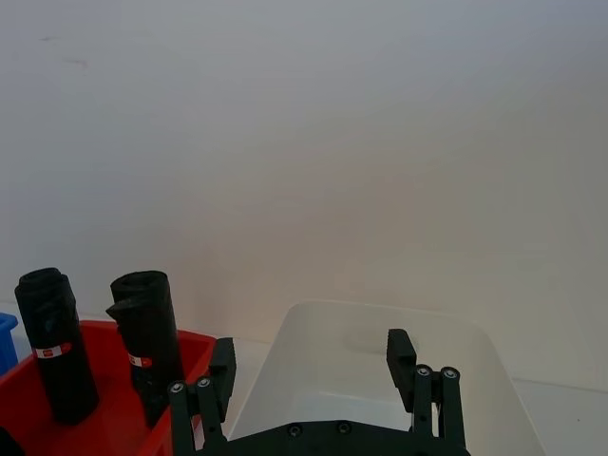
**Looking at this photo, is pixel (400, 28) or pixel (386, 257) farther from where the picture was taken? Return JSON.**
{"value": "pixel (386, 257)"}

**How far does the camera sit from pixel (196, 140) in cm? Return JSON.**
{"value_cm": 43.2}

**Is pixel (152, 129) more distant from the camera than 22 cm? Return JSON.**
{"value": true}

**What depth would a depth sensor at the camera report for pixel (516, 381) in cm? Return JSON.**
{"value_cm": 45.5}

